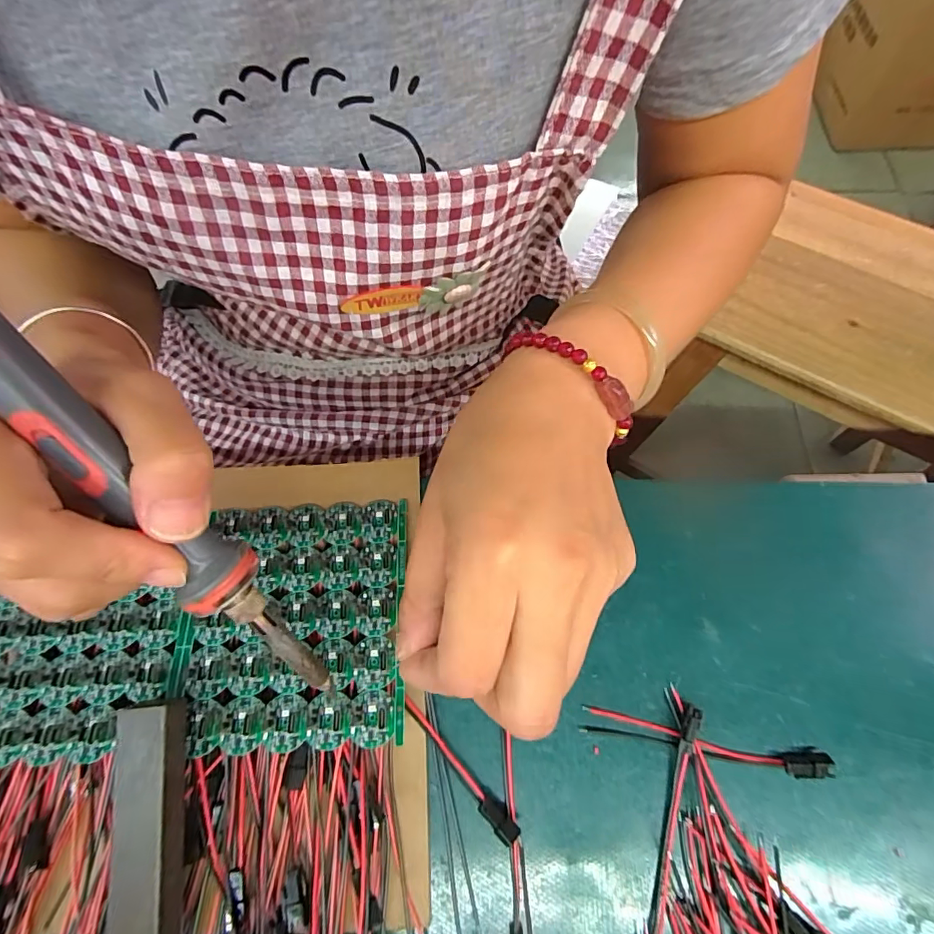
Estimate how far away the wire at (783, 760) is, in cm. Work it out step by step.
Edge pixels: (581, 726), (834, 773)
Physical size ≈ 11.1 cm
Size in the image = √((834 − 581)² + (773 − 726)²) = 257 px
Focal length ≈ 490 px
Distance from the camera = focal length × physical size / size in the image = 490 × 11.1 / 257 = 21.2 cm
